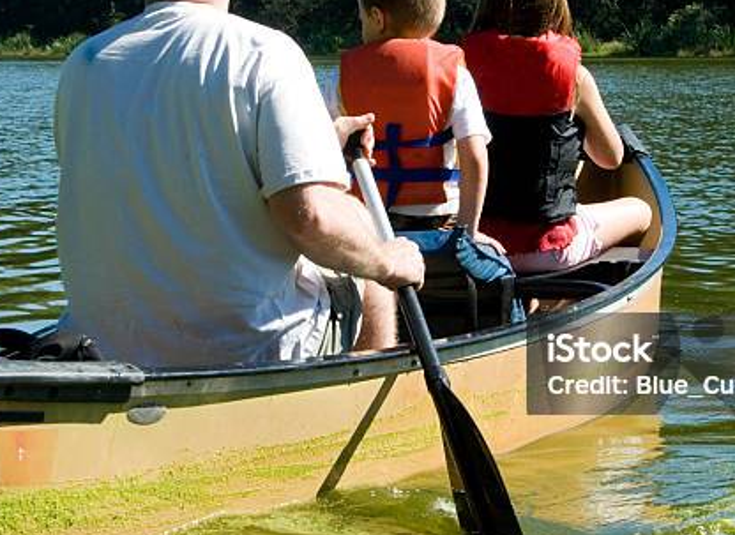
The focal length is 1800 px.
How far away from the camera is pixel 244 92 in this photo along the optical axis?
4107 mm

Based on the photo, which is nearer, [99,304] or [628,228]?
[99,304]

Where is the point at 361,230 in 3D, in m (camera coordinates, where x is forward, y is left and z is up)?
(4.30, 0.01, 0.09)

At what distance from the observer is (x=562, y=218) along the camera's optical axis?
6446mm

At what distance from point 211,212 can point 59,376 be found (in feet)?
1.78

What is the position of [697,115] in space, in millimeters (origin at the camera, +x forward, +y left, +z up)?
(21470, -3961, 1826)

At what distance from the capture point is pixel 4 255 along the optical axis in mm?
10761

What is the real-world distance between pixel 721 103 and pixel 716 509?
19.0 meters

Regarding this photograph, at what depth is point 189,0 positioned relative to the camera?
4224mm

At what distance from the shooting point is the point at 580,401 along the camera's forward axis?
6.26m

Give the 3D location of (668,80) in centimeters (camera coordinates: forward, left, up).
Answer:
(3095, -522, 325)

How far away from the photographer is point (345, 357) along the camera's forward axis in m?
4.73

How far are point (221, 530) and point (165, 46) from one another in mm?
1292

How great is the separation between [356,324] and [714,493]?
1.30 m

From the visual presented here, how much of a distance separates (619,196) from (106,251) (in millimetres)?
4486

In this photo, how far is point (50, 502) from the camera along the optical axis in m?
4.21

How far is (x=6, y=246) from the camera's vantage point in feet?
36.6

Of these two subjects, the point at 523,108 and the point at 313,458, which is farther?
the point at 523,108

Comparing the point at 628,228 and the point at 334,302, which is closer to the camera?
the point at 334,302

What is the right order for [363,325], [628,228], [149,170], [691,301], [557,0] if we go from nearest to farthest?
[149,170], [363,325], [557,0], [628,228], [691,301]

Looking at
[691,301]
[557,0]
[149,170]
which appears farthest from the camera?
[691,301]

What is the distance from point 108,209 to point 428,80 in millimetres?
1664

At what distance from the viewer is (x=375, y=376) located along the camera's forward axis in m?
4.93
